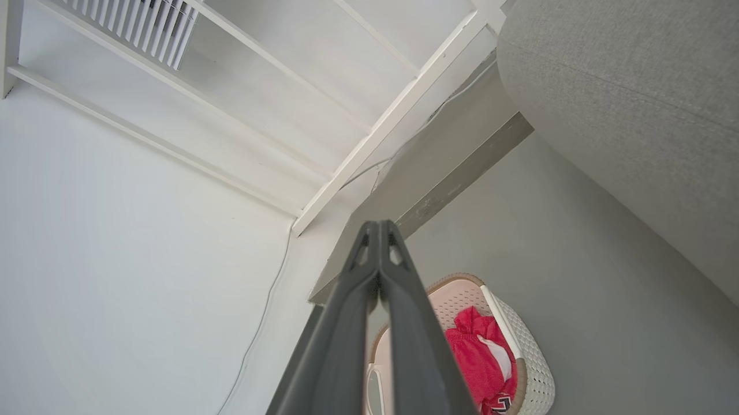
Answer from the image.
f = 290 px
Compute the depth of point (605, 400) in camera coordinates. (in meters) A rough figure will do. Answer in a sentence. The z-distance from the camera to point (605, 400) is 0.34 m.
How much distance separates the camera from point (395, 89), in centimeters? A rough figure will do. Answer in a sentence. Relative to the camera, point (395, 89) sits at a depth of 97 cm.
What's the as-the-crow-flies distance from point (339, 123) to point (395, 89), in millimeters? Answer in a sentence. Point (395, 89) lies at a distance from point (339, 123) of about 229 mm.
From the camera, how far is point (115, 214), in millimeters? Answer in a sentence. Point (115, 214) has a depth from the camera of 754 mm.
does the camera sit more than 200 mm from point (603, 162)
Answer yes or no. yes
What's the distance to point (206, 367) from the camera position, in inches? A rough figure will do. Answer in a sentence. From the lens, point (206, 367) is about 34 in away.
